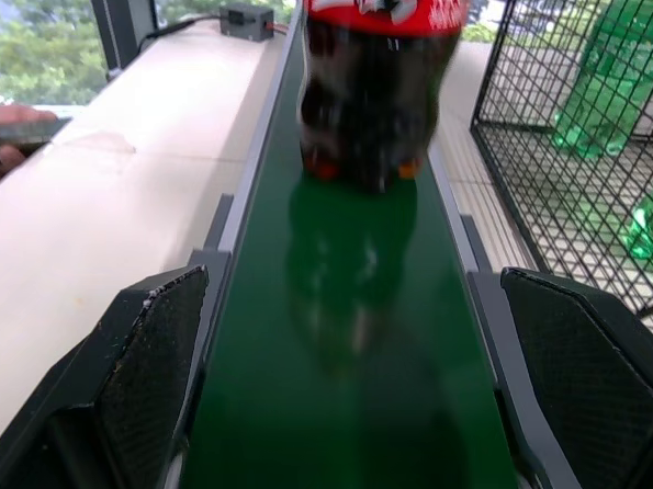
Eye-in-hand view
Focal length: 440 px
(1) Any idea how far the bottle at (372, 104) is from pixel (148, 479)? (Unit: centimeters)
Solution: It's about 15.1 cm.
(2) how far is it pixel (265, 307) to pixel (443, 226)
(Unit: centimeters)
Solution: That's roughly 8.1 cm.
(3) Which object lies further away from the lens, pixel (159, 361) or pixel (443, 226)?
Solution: It's pixel (443, 226).
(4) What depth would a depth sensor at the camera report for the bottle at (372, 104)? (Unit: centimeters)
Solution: Looks like 17.5 cm.
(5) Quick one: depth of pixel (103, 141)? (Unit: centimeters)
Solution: The depth is 33.2 cm.
